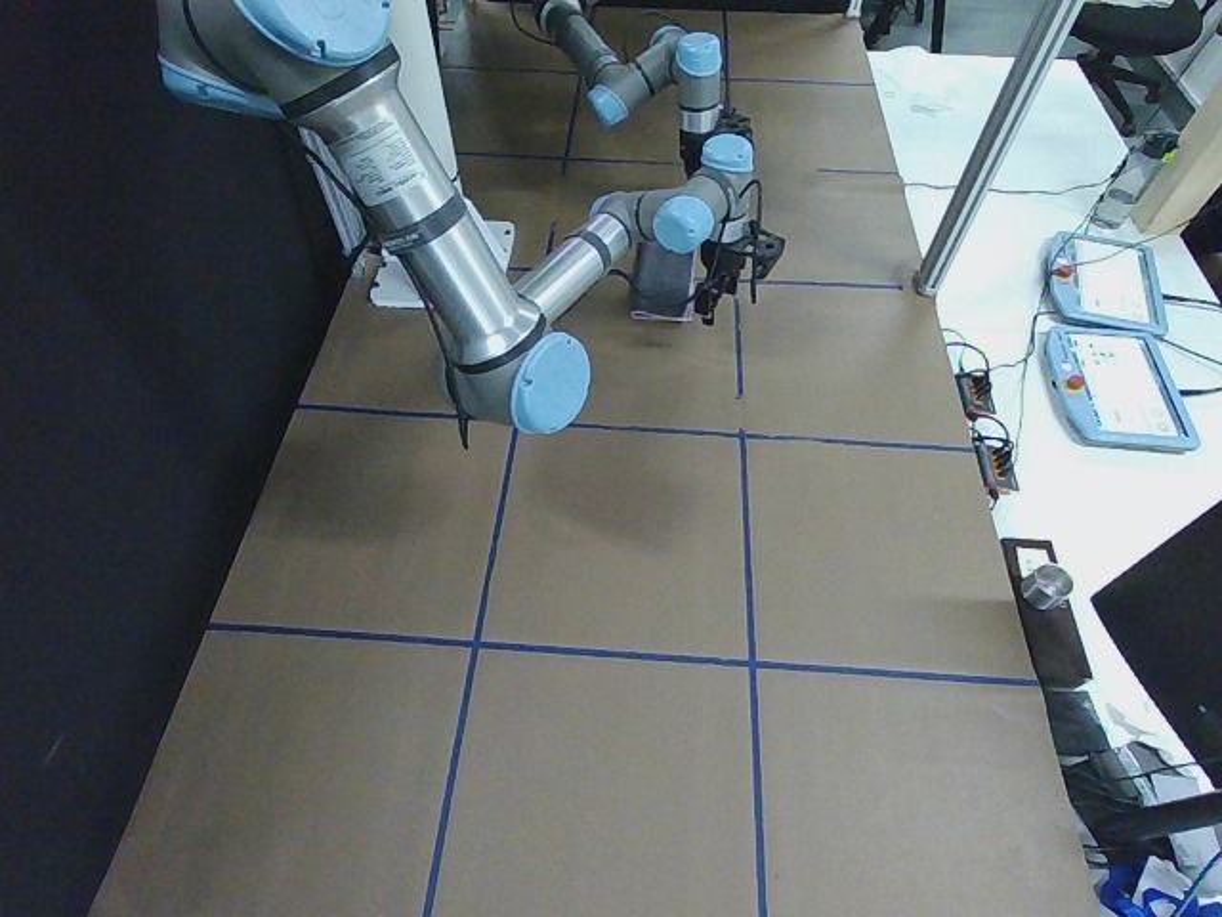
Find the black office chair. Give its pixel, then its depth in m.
(1112, 41), 3.072 m
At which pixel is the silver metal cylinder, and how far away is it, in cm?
(1049, 585), 108.6 cm
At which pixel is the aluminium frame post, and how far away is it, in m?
(1003, 136), 1.145 m
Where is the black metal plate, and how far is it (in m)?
(1058, 652), 1.053 m
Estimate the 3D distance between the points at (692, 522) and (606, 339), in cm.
42.5
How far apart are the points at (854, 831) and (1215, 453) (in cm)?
107.1
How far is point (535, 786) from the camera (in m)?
0.914
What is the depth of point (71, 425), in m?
0.844
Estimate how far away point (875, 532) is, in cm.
112.7
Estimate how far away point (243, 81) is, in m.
0.635
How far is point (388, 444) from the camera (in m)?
1.226
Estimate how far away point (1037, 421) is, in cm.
138.5
